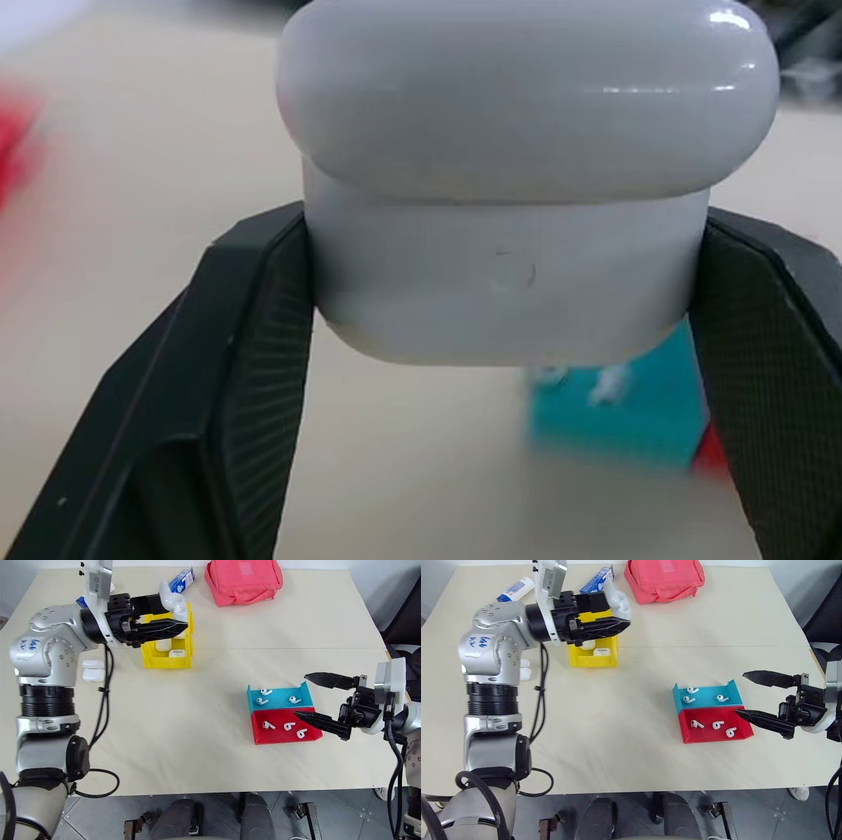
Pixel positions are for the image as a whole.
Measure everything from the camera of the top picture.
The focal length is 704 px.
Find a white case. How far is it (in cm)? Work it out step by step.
Position in the image: (525, 180)
Endpoints: (303, 175), (721, 181)
Size in the image = √((721 − 303)² + (181 − 175)²) = 418 px
Real size ≈ 5.0 cm
Distance = focal length × real size ÷ size in the image = 704 × 5.0 ÷ 418 = 8.4 cm
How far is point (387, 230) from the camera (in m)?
0.085
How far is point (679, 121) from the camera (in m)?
0.075
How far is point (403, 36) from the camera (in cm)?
7.5
